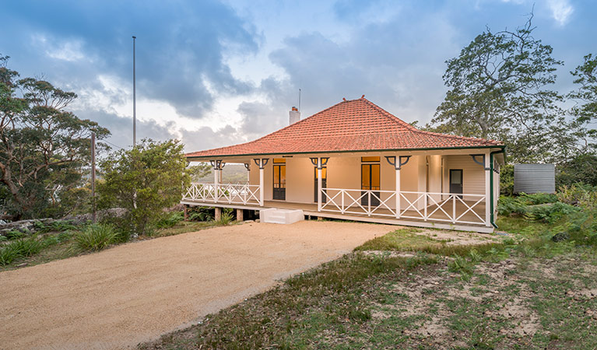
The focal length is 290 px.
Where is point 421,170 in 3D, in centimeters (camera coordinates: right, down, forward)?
(538, -19, 1276)

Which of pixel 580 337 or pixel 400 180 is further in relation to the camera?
pixel 400 180

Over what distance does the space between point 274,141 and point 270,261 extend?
1057cm

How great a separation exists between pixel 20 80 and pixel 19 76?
0.35 metres

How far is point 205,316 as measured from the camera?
12.8 feet

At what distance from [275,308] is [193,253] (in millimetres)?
4153

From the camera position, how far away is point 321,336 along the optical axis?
3.21 meters

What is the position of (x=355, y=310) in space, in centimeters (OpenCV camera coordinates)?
(73, 173, 372)

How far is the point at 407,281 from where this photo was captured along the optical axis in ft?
16.1

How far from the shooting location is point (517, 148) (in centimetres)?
2489

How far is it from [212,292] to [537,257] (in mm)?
6349

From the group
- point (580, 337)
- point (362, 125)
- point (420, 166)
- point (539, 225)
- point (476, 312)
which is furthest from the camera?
point (362, 125)

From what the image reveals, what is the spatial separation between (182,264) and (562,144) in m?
29.8

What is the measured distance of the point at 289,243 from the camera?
837cm

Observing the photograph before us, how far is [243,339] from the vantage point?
126 inches

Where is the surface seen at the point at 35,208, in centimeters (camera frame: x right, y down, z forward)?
(-1828, 235, 2025)

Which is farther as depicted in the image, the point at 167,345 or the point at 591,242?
the point at 591,242

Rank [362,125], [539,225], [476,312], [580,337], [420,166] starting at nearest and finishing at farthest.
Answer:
[580,337]
[476,312]
[539,225]
[420,166]
[362,125]

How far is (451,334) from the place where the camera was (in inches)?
122

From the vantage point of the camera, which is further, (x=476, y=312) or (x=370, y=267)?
(x=370, y=267)

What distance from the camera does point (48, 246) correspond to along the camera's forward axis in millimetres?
8875

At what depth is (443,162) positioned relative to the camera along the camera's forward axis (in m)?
16.9

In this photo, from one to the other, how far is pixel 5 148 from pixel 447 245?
25791 mm
